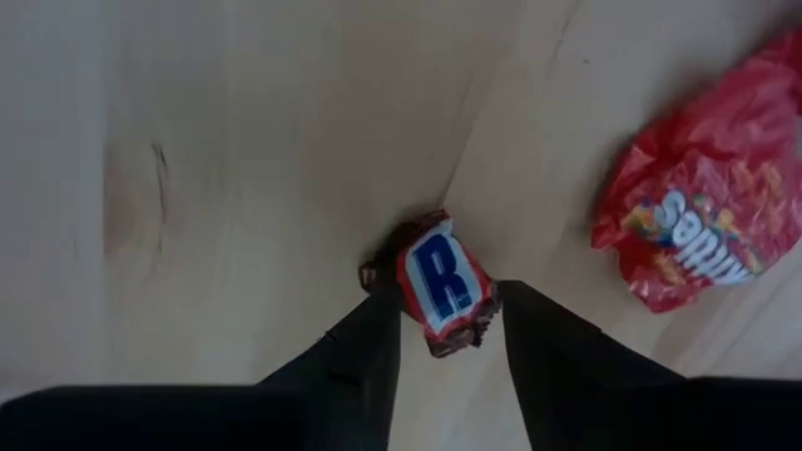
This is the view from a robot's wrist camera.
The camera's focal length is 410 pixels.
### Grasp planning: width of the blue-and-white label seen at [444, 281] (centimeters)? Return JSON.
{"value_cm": 1.8}

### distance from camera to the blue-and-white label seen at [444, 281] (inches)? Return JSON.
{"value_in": 4.8}

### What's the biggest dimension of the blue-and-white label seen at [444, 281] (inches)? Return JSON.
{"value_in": 1.0}

